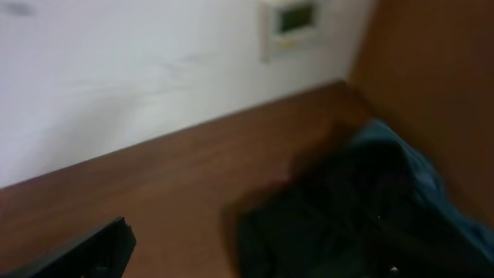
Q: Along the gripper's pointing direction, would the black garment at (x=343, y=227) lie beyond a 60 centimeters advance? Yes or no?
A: No
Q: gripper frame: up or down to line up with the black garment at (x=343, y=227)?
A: Down
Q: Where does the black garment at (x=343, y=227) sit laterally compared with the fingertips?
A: Right 15.8 centimeters
